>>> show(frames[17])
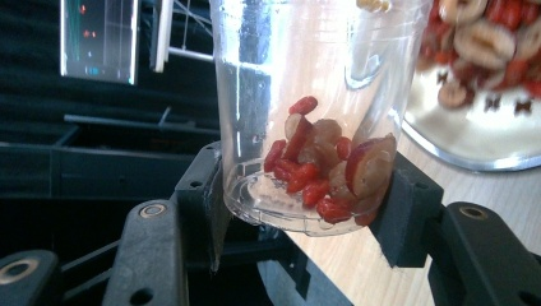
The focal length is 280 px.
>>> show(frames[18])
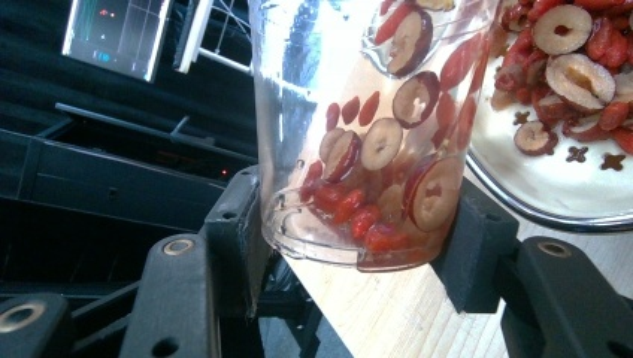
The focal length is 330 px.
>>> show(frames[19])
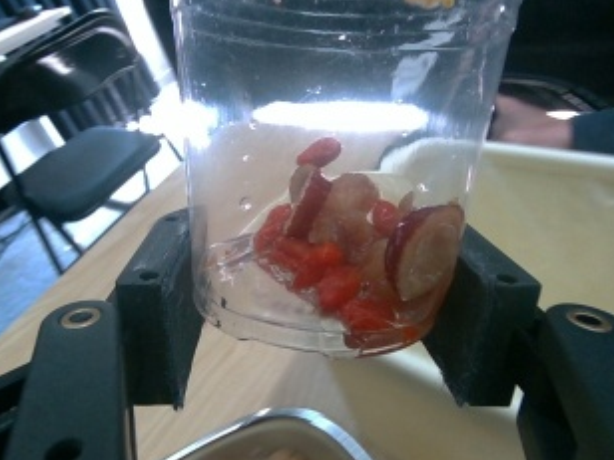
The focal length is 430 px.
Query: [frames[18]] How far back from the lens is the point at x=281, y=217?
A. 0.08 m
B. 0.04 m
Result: A
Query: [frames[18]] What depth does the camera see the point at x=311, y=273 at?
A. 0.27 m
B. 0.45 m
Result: B
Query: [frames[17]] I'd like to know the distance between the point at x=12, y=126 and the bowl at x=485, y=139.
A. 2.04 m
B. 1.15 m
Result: A
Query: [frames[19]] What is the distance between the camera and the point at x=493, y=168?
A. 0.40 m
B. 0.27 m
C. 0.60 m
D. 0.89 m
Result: B
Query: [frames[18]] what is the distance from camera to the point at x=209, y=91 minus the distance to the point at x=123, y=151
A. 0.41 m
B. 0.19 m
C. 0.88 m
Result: A
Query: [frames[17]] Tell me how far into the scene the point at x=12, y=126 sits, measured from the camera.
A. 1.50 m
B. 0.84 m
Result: A
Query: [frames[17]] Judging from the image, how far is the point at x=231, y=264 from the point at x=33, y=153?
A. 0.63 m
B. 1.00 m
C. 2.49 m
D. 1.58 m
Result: B
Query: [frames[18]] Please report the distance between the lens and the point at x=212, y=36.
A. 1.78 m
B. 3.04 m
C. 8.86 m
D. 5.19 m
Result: A
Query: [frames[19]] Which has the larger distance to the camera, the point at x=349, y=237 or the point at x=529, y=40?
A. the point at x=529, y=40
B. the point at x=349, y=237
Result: A
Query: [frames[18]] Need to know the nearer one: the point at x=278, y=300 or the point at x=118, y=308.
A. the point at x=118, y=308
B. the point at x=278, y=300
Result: A
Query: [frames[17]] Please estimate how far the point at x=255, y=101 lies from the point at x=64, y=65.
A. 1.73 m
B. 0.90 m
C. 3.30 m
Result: A
